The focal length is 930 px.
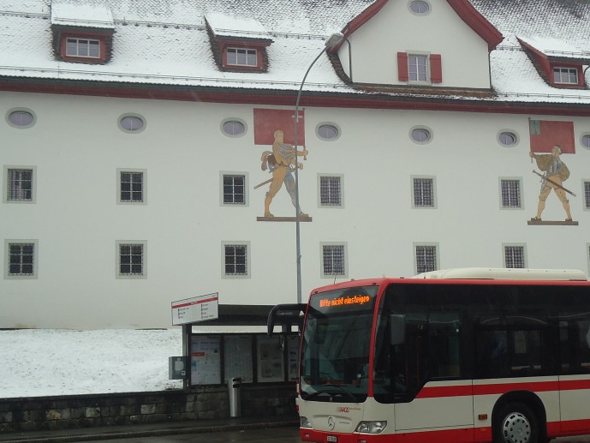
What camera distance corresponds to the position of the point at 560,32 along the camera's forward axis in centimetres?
4257

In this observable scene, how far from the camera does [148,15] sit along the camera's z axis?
37479mm

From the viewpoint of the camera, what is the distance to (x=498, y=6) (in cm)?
4358

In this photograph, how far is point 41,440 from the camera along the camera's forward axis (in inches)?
800

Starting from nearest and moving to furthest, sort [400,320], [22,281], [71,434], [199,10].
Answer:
[400,320], [71,434], [22,281], [199,10]

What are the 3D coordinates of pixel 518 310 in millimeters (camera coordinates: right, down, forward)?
(3575, 1426, 14580)

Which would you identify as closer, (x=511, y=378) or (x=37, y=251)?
(x=511, y=378)

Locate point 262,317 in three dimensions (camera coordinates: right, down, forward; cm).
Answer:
(-84, 249, 2419)

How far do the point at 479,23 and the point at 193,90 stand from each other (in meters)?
12.3

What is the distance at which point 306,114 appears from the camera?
35.6m

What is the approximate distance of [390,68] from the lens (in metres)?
36.7

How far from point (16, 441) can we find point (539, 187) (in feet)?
78.6

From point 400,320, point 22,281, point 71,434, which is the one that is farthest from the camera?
point 22,281

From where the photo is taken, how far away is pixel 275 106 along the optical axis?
115 feet

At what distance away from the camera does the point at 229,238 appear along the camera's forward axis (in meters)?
34.2

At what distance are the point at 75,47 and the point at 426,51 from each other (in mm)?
13553

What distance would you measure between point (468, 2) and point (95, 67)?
14894 mm

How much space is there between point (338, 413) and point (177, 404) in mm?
10459

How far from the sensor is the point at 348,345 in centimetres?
1395

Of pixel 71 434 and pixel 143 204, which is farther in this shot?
pixel 143 204

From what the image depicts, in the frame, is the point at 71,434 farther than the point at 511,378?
Yes

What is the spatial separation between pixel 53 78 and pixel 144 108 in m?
3.30

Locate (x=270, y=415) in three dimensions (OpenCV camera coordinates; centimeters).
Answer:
(-63, 500, 2400)
